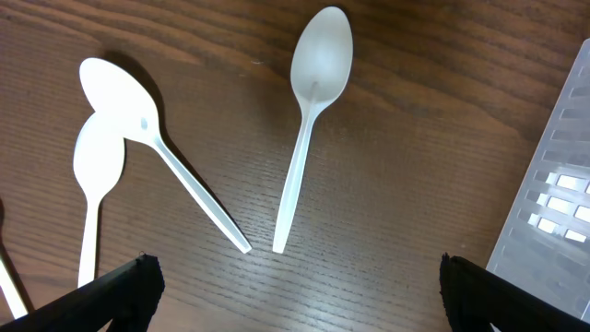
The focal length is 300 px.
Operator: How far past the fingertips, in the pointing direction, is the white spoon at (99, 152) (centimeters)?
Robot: 12.7
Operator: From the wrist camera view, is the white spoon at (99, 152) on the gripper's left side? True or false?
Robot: true
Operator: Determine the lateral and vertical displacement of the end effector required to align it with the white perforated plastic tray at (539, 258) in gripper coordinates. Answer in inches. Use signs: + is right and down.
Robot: (5.7, 2.1)
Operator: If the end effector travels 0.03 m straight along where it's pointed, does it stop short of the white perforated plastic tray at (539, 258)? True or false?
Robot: true
